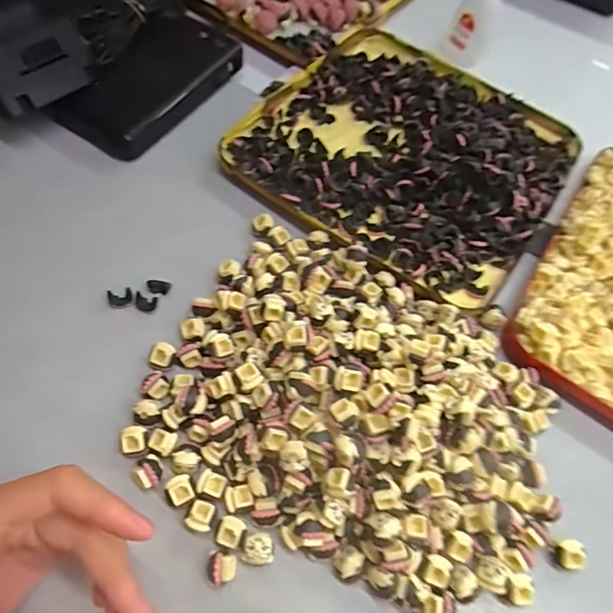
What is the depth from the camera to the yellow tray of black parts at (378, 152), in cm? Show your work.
Edges: (275, 91), (535, 234)
True size parallel to the image plane ≈ 25.1 cm
Apparent size = √((535 − 275)² + (234 − 91)²) = 297 px
Focal length ≈ 450 px
Distance = focal length × true size ÷ apparent size = 450 × 25.1 ÷ 297 = 38.0 cm
